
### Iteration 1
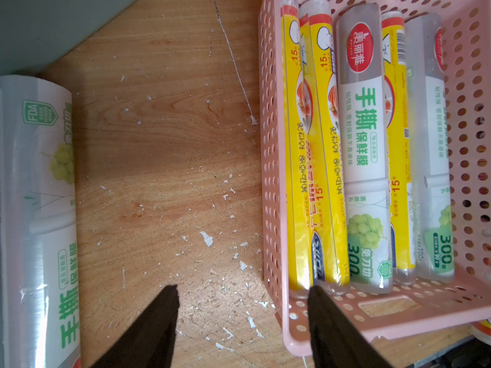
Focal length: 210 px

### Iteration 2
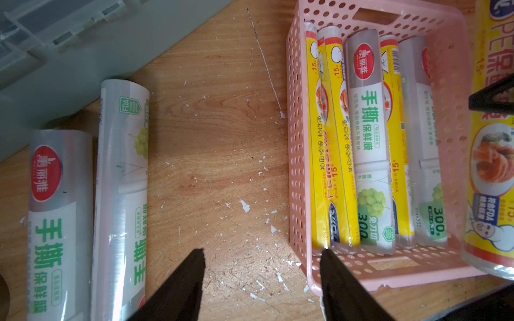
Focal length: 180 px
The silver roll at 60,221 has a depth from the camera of 18.3 centimetres.
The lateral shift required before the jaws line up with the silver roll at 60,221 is 20.3 centimetres to the left.
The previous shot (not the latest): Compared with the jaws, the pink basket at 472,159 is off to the right.
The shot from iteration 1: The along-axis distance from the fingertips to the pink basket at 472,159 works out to 16.1 centimetres.
